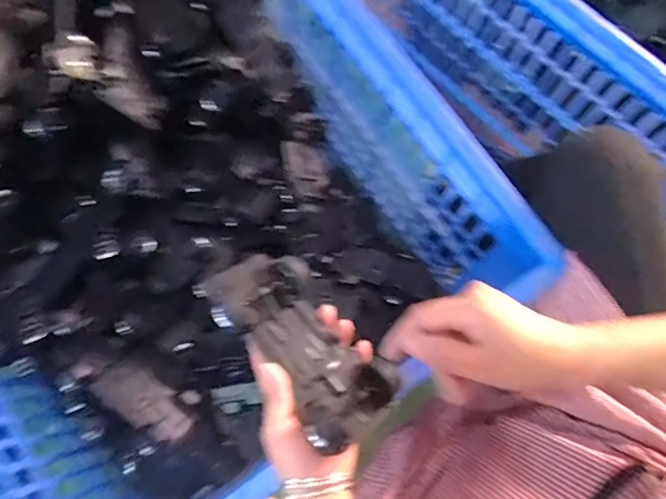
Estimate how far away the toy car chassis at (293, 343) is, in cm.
43.0
